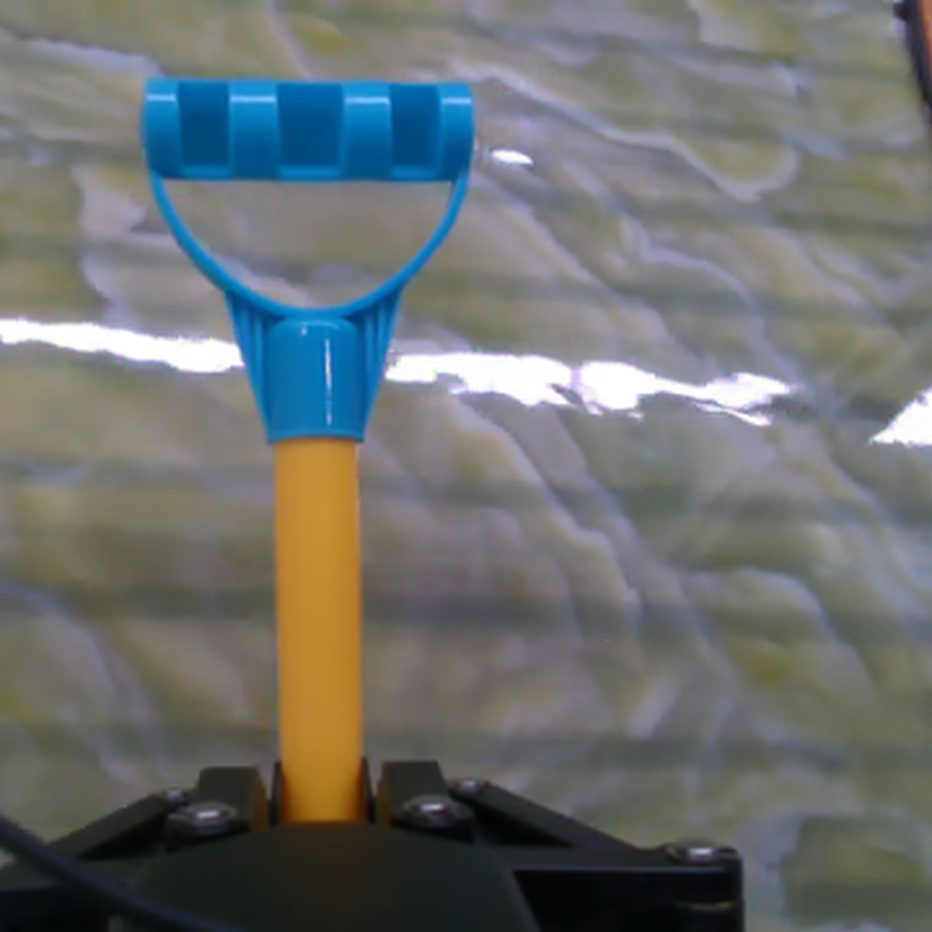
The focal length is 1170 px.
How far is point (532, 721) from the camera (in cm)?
33.9
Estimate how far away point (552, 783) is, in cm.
33.3
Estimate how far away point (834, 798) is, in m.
0.346
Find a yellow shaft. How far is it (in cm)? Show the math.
Pixel: (319, 560)
Endpoints: (277, 630), (360, 629)
Apparent span = sqrt((360 - 277)**2 + (630 - 629)**2) = 83 px
True span ~ 1.1 cm
Depth = focal length * true span / apparent span = 1170 * 1.1 / 83 = 15.5 cm
